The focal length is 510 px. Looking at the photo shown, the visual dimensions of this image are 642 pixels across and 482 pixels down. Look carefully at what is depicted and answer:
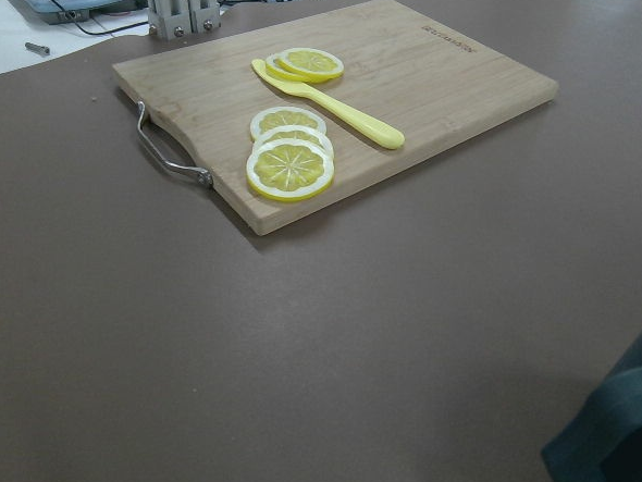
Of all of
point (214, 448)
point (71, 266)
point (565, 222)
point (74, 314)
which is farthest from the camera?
point (565, 222)

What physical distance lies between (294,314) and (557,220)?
0.203 meters

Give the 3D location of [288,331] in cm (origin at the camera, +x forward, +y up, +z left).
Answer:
(27.9, -5.0, 1.8)

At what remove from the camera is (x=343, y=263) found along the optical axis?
12.45 inches

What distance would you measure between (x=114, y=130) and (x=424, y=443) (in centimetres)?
32.7

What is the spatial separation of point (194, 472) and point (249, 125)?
0.252 metres

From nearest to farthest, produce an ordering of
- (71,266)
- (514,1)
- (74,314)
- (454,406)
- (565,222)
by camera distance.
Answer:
(454,406) < (74,314) < (71,266) < (565,222) < (514,1)

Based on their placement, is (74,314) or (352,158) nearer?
(74,314)

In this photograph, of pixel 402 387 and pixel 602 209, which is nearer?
pixel 402 387

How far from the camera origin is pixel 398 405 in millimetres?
251

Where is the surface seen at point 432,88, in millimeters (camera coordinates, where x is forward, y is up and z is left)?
(444, 134, -98)

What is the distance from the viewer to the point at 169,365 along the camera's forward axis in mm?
261

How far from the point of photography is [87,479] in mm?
220

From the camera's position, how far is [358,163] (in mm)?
362

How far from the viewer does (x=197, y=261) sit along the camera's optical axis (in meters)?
0.311

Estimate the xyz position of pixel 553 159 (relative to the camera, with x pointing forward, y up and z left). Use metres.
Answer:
(0.406, 0.066, -0.187)

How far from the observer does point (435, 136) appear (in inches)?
15.42

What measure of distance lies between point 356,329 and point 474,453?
0.086 m

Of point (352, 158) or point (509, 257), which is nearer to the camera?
point (509, 257)

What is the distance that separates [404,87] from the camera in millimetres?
443

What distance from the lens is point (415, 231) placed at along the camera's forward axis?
0.340 metres

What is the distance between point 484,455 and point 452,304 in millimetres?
89

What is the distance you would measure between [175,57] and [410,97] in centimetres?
21.4
